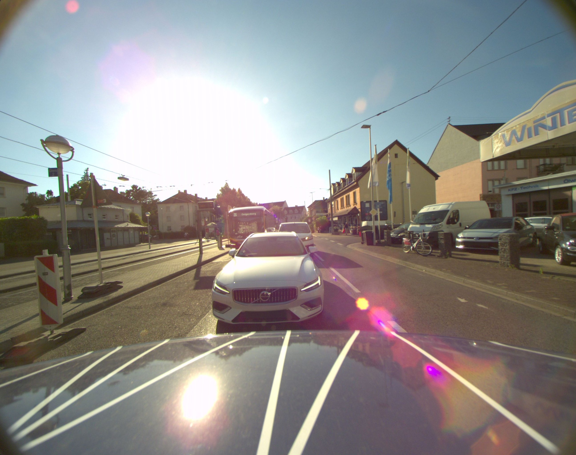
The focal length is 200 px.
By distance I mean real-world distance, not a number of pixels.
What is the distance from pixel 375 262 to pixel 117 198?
72882mm

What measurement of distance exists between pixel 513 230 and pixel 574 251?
3272 millimetres

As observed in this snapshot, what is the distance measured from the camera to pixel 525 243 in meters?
8.68

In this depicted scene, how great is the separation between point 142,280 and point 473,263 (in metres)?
11.8

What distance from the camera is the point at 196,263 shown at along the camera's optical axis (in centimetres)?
974

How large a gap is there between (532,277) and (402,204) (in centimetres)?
2595

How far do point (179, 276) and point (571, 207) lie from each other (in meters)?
23.0

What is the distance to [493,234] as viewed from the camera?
8.30 metres

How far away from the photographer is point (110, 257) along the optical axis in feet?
50.7

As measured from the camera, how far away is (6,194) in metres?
29.4

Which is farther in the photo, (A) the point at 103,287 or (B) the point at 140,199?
(B) the point at 140,199

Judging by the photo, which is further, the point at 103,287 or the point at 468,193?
the point at 468,193

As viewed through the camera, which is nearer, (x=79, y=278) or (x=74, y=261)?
(x=79, y=278)

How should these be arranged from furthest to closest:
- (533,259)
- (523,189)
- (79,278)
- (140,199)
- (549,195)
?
1. (140,199)
2. (523,189)
3. (549,195)
4. (79,278)
5. (533,259)

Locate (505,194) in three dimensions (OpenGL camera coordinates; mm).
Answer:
(17755, 2862, -16563)

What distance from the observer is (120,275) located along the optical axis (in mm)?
8660

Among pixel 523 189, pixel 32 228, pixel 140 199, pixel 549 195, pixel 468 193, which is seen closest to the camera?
pixel 549 195

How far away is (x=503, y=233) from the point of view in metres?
8.21

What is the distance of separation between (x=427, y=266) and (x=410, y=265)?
537 mm

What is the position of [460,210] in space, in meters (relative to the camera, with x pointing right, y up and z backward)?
(9.13, 1.02, -10.80)

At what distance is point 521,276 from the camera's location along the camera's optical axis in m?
5.45

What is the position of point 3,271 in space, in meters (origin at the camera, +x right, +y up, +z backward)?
(-16.31, -2.38, -11.53)

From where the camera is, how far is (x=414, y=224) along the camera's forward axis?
12.1 meters
